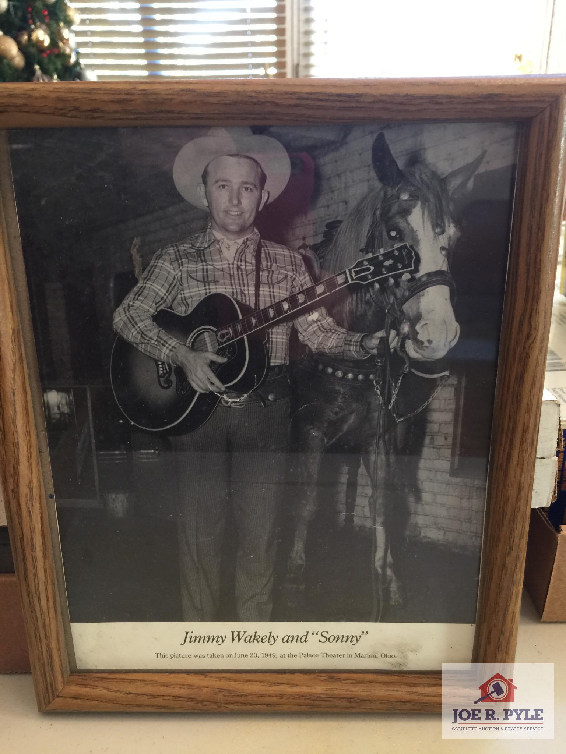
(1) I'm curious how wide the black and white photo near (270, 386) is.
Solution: 20.6 cm
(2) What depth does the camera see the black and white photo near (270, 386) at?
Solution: 35.9 cm
